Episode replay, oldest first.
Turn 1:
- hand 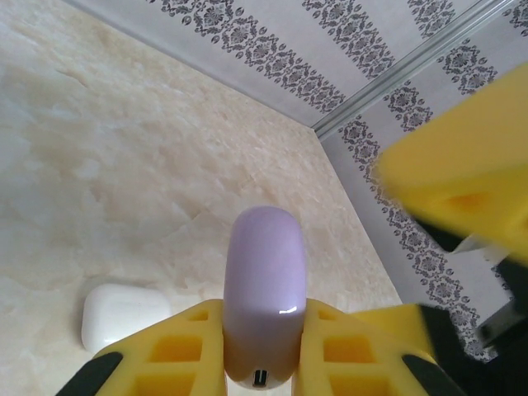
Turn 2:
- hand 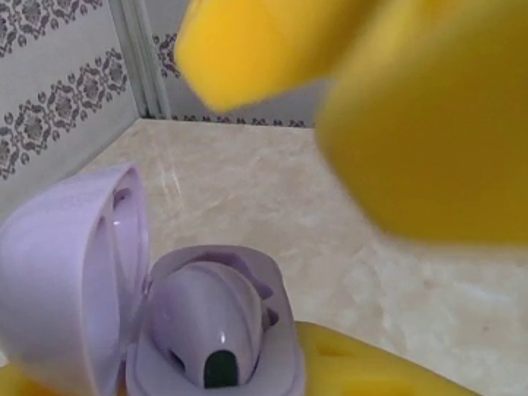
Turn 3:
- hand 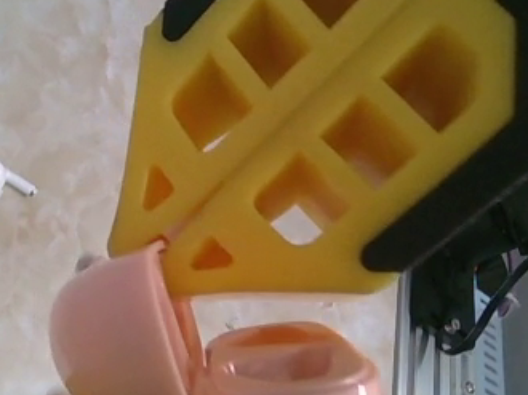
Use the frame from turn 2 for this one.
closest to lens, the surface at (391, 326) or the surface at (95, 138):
the surface at (391, 326)
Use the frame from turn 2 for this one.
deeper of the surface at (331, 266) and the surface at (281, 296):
the surface at (331, 266)
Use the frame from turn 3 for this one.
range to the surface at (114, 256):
9.3 cm
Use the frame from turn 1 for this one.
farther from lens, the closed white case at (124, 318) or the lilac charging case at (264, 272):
the closed white case
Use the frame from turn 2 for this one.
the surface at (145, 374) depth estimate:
6.2 cm
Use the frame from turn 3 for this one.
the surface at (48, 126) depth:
36.0 cm
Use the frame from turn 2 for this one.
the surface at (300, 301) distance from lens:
48.7 cm
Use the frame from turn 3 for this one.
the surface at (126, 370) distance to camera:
8.3 cm
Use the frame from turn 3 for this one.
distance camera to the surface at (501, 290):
52.4 cm
